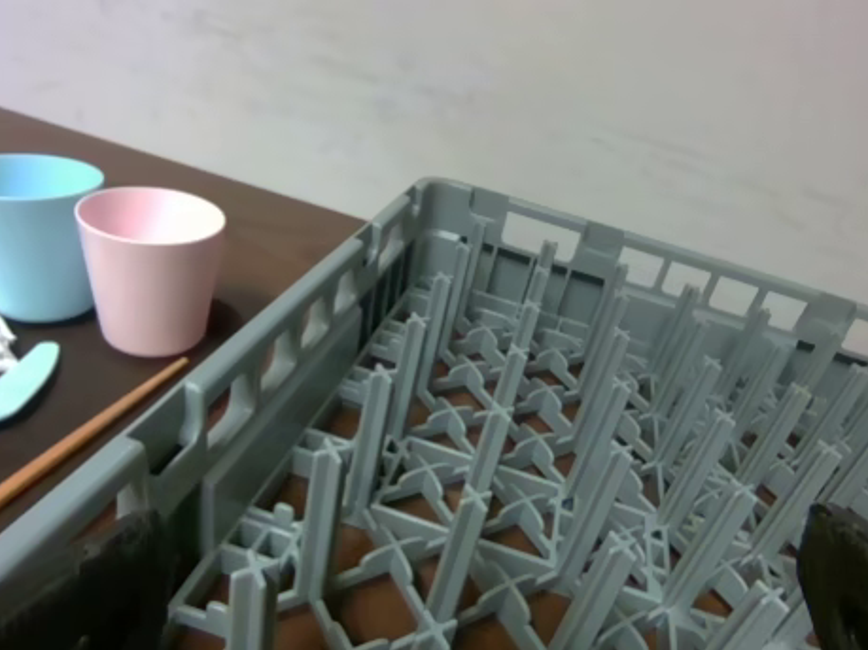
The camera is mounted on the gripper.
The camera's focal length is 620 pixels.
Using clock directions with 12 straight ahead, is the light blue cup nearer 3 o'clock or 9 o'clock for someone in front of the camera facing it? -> 3 o'clock.
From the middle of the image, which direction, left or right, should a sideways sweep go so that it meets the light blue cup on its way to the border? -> Left.
